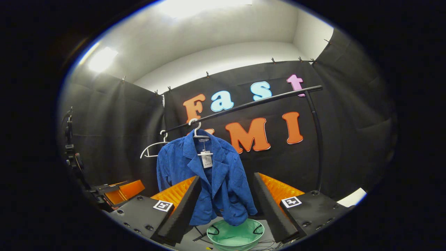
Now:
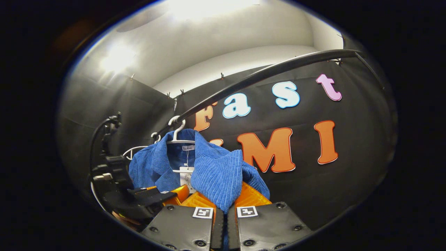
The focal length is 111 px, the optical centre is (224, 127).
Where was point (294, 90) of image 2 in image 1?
[268, 89]
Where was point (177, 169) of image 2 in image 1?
[199, 153]
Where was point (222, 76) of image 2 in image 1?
[207, 74]
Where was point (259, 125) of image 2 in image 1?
[241, 116]
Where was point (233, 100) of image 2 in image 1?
[219, 97]
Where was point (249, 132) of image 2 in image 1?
[234, 122]
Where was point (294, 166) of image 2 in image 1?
[269, 145]
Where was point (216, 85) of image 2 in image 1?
[202, 83]
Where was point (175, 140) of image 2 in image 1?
[195, 135]
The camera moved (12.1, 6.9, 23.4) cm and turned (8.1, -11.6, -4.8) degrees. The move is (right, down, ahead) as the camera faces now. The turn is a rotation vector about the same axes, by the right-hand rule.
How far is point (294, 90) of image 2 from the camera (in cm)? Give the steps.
In image 1: (268, 89)
Lens distortion: too large to triangulate
Depth by eye ≈ 67.5 cm
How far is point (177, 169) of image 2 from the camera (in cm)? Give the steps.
In image 1: (199, 153)
Lens distortion: too large to triangulate
Depth by eye ≈ 31.9 cm
